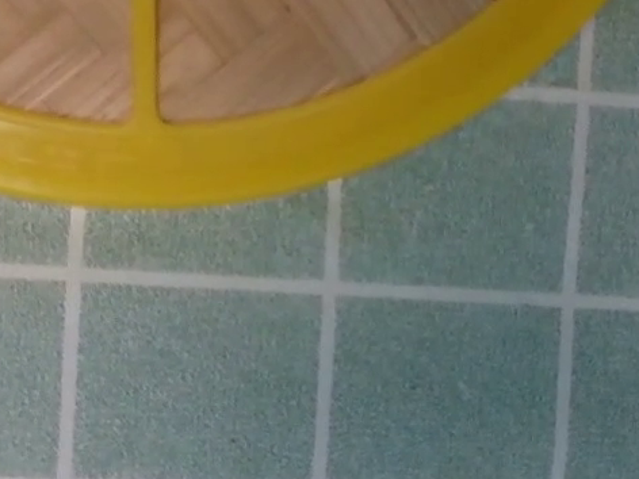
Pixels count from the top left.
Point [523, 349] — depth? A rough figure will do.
24cm.

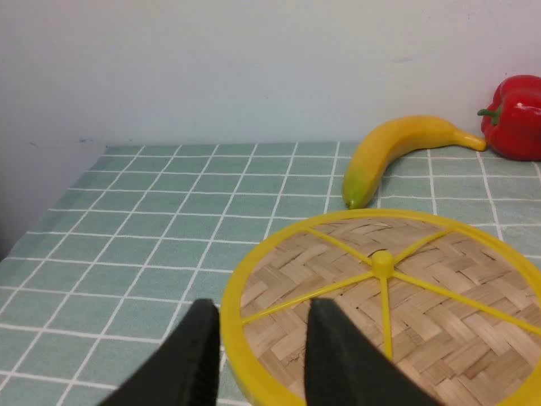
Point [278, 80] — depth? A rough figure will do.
56cm.

